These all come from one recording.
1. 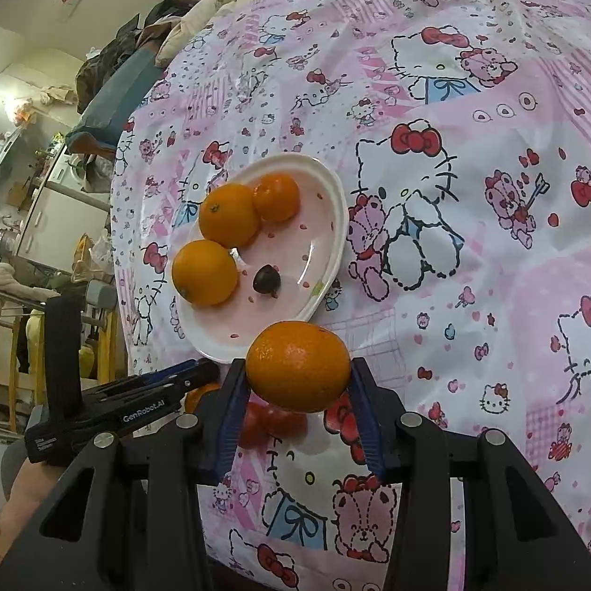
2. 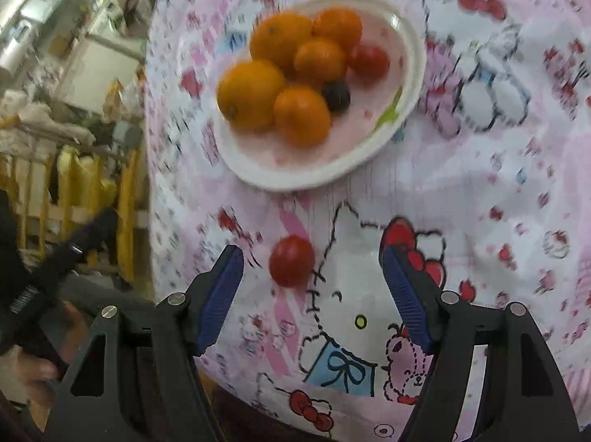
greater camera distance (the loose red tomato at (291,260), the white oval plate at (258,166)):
The white oval plate.
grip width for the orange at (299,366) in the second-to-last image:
4 centimetres.
